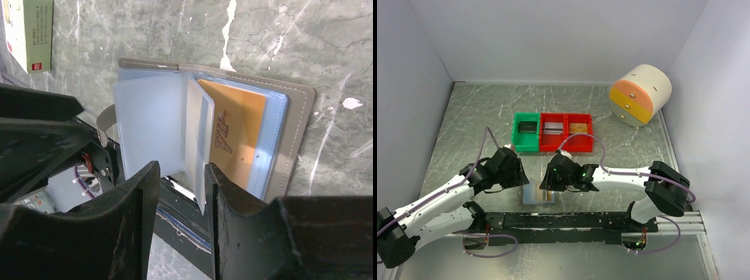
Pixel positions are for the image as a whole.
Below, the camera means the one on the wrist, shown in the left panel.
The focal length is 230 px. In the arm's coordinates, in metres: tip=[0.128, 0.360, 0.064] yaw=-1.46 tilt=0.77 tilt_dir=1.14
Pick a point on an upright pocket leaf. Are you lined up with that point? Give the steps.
Upright pocket leaf: pixel (198, 141)
Going straight down, the gripper lands at: (203, 152)
Gap right in the picture ≈ -0.006 m
Gap up in the picture ≈ 0.006 m
Picture right, in the arm's axes = (cos(yaw), sin(yaw)) = (cos(-1.46), sin(-1.46)) = (0.111, -0.994)
Picture up, in the arm's axes = (-sin(yaw), cos(yaw)) = (0.994, 0.111)
Move = gap right × picture right + gap up × picture up = -0.006 × (0.111, -0.994) + 0.006 × (0.994, 0.111) = (0.005, 0.007) m
Target = tip + move = (0.128, 0.360) + (0.005, 0.007) = (0.133, 0.367) m
Length of the move = √(0.005² + 0.007²) = 0.009 m
Lined up (within 0.02 m)? 0.009 < 0.02, so yes
